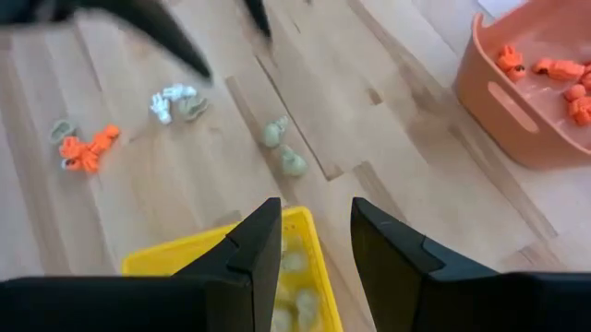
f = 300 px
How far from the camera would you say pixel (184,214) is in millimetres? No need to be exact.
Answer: 293 mm
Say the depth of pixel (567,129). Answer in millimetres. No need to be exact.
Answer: 260 mm
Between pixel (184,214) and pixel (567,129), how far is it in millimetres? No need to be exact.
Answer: 358 mm
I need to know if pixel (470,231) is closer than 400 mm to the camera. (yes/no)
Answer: yes
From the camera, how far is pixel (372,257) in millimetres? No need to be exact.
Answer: 84 mm
